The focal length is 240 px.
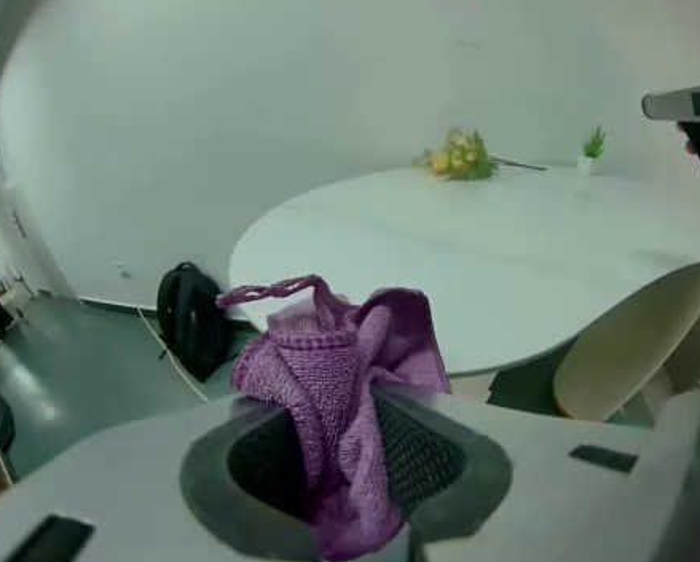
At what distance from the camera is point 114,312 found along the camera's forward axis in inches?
54.53

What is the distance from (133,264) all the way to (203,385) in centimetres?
77.5

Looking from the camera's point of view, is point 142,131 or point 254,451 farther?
point 142,131

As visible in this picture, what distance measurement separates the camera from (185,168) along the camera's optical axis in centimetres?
69.9

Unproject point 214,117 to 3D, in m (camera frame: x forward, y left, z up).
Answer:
(0.589, 0.421, 0.508)

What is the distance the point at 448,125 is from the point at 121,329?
83.79 inches

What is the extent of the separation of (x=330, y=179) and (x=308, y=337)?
0.671 metres

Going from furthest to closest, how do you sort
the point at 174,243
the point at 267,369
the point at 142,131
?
the point at 174,243 → the point at 142,131 → the point at 267,369

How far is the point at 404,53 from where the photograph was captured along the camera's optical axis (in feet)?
1.479

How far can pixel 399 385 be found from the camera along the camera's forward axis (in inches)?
4.02

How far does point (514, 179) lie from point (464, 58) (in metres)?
0.342

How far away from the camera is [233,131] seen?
0.614 meters

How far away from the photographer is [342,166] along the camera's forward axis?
25.67 inches

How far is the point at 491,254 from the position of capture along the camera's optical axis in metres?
0.244

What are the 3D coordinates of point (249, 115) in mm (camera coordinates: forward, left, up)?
(583, 294, 487)

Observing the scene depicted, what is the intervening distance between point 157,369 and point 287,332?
1.465 m

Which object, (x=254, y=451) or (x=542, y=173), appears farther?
(x=542, y=173)

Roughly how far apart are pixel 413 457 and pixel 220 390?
1.155 m

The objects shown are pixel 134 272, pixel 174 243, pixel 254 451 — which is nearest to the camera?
pixel 254 451

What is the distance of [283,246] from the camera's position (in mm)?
316

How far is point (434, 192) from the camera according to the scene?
419 millimetres

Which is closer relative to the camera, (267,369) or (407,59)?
(267,369)

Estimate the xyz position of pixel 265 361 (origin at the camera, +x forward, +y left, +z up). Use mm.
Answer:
(89, 32, -32)
